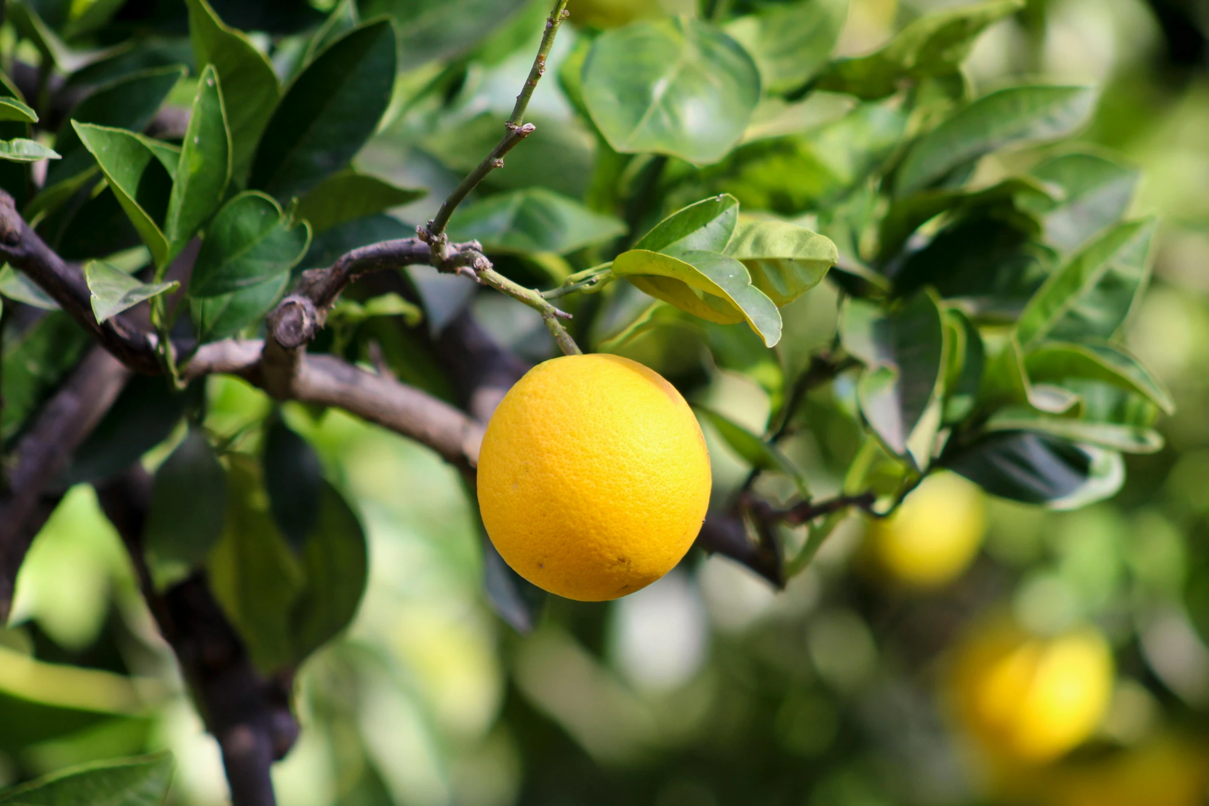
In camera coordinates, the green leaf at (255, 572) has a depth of 41 centimeters.
